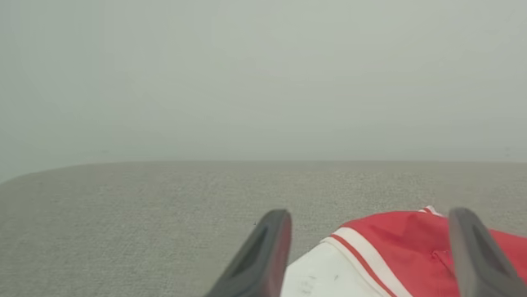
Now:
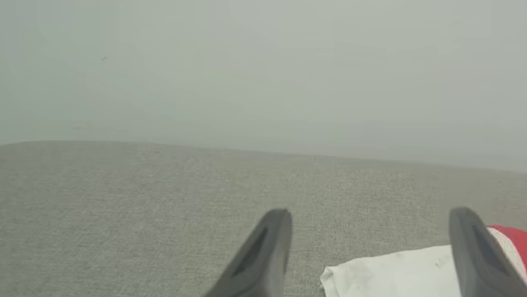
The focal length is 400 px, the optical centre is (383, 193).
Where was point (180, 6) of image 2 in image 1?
[191, 31]
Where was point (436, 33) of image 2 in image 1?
[431, 36]
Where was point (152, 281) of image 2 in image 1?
[192, 280]
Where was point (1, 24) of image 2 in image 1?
[27, 60]
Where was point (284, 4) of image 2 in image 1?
[287, 21]
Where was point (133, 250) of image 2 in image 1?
[172, 255]
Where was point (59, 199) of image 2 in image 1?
[100, 215]
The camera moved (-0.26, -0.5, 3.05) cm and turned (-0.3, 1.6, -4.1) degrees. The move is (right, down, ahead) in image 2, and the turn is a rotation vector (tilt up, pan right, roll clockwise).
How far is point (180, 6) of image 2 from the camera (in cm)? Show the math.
Same point in image 1: (191, 31)
Lens distortion: small
With the camera's turn undone = (191, 31) rotated by (0.3, -1.6, 4.1) degrees = (189, 12)
Disparity in x = 189 − 180 = 9 px, too small to triangulate
Estimated depth ≈ 48.9 cm
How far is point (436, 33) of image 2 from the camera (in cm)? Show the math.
Same point in image 1: (431, 36)
Lens distortion: small
With the camera's turn undone = (431, 36) rotated by (0.3, -1.6, 4.1) degrees = (431, 38)
Disparity in x = 431 − 436 = -5 px, too small to triangulate
Estimated depth ≈ 52.2 cm
